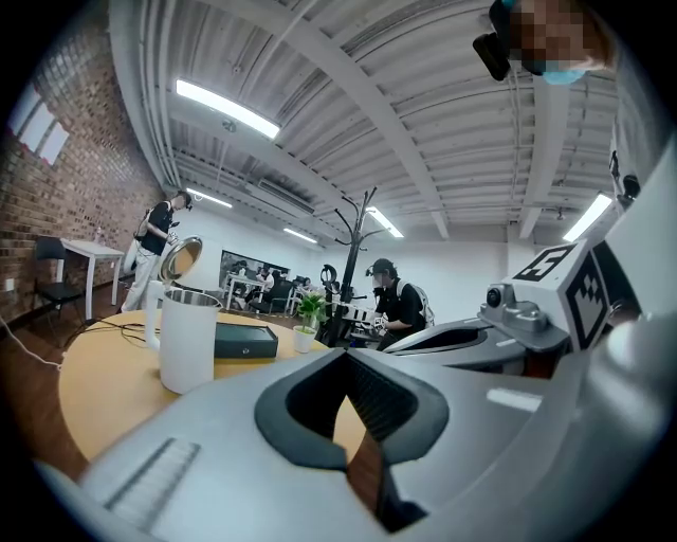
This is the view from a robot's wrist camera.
Question: Estimate how far from the lens the spot at pixel x=276, y=278 is. (in m) Reply in plain English.
Answer: The distance from the camera to the spot at pixel x=276, y=278 is 3.84 m.

Question: Along the camera's optical axis, how much farther is the spot at pixel x=330, y=223 than the spot at pixel x=315, y=198 (m)? Reply in plain English.
Answer: The spot at pixel x=330, y=223 is more remote from the camera than the spot at pixel x=315, y=198 by 1.31 m.

Question: With the spot at pixel x=240, y=361 as zero, what's the depth of the spot at pixel x=329, y=201 (m)? Reply in plain English.
Answer: The depth of the spot at pixel x=329, y=201 minus the depth of the spot at pixel x=240, y=361 comes out to 2.56 m.

Question: Can you tell me whether the spot at pixel x=343, y=134 or the spot at pixel x=347, y=239 is closer to the camera? Reply in plain English.
Answer: Looking at the spot at pixel x=343, y=134 and the spot at pixel x=347, y=239, the camera sits closer to the spot at pixel x=343, y=134.

Question: How far from the spot at pixel x=315, y=198 is the spot at pixel x=329, y=201 (m)? Reply in plain English.
Answer: Measured point to point, the spot at pixel x=329, y=201 and the spot at pixel x=315, y=198 are 0.75 m apart.

